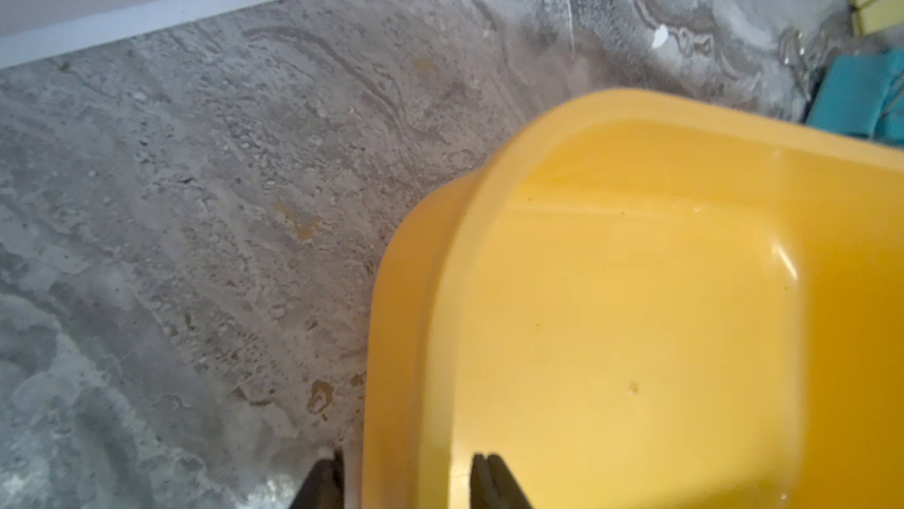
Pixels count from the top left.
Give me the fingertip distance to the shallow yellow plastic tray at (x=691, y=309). Looks like 139 millimeters.
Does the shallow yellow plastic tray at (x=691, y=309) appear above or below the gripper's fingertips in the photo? In the photo, the shallow yellow plastic tray at (x=691, y=309) is above the gripper's fingertips.
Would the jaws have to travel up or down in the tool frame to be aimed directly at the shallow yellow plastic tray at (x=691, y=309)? Shift down.
